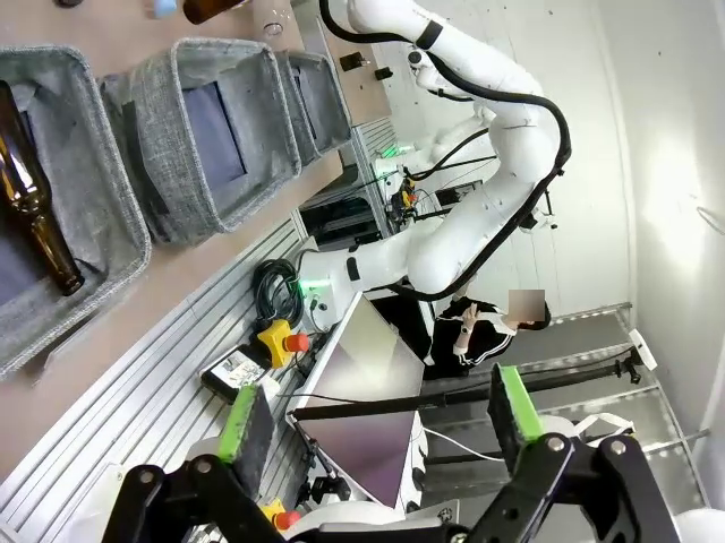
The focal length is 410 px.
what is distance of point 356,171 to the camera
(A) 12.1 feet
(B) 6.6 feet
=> B
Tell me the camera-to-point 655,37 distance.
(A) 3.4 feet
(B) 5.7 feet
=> B
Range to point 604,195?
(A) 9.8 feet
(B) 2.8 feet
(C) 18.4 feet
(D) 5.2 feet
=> A
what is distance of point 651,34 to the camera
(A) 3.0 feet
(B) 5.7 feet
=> B
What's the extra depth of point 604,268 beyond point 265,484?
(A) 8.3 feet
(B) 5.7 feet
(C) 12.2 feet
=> A
